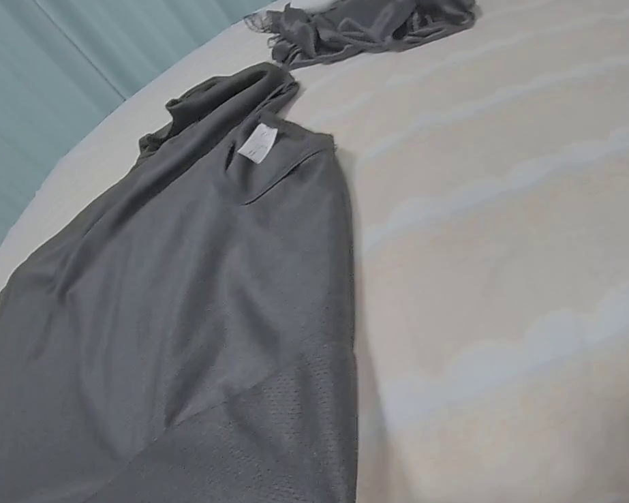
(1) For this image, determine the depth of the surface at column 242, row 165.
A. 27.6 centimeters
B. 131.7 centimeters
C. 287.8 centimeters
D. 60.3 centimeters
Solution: A
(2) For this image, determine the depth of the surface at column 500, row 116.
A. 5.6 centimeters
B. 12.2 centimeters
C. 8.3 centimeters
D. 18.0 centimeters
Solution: D
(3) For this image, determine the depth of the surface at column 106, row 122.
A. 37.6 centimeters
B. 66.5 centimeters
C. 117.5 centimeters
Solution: C
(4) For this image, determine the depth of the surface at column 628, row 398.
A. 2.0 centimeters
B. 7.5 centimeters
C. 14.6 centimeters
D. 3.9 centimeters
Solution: B
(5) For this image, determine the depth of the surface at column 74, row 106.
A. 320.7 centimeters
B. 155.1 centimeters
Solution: B
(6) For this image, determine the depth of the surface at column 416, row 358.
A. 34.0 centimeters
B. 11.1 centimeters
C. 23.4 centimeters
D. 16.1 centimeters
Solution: B
